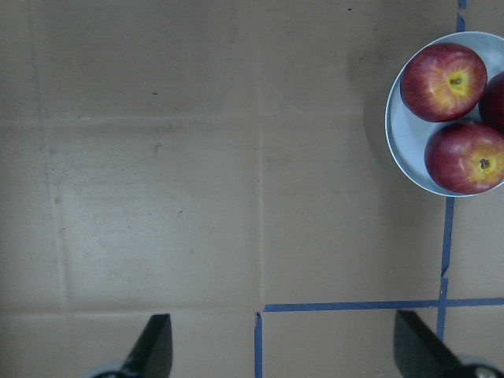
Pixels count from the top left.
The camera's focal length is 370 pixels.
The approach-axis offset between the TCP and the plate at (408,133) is 27.5 centimeters.
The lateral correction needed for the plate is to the right.
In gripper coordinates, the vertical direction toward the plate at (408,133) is up.
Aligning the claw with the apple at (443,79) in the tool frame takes 17.0 centimeters to the right and 14.4 centimeters up.
